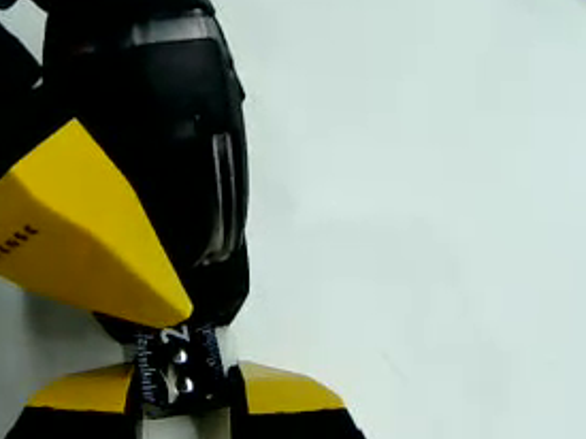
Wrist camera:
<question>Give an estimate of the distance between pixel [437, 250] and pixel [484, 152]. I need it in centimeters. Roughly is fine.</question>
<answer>7 centimeters.</answer>
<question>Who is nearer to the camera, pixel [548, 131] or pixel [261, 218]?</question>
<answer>Pixel [261, 218].</answer>
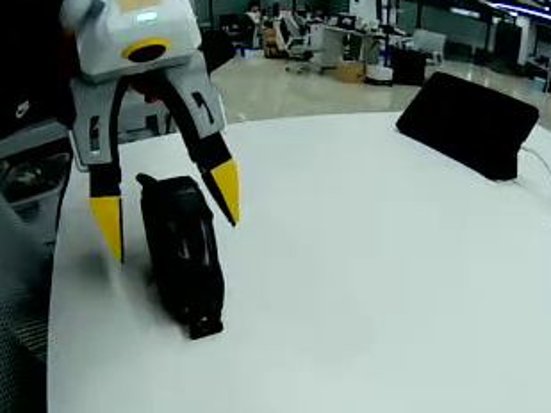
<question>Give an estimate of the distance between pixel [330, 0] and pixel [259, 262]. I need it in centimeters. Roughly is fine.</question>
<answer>613 centimeters.</answer>
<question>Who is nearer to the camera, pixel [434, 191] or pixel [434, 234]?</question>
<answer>Pixel [434, 234].</answer>
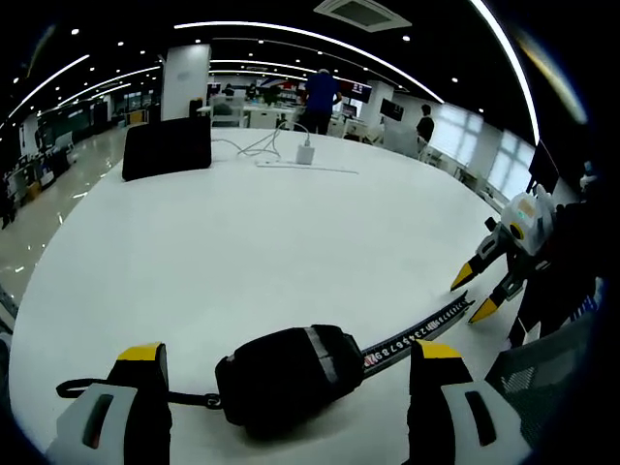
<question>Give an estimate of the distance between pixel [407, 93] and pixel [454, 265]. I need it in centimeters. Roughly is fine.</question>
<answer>720 centimeters.</answer>
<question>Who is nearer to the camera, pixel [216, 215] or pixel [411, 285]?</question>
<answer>Pixel [411, 285].</answer>
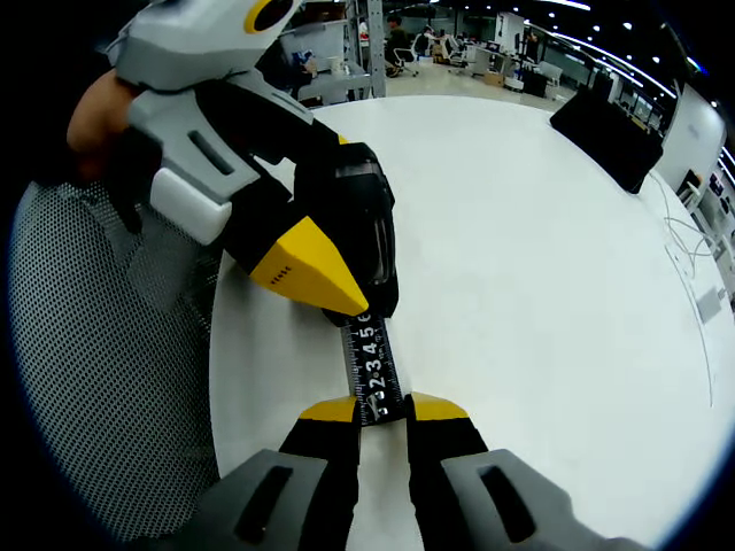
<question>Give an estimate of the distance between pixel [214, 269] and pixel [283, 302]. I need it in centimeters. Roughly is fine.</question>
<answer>9 centimeters.</answer>
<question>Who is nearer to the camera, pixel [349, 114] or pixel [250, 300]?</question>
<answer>Pixel [250, 300].</answer>
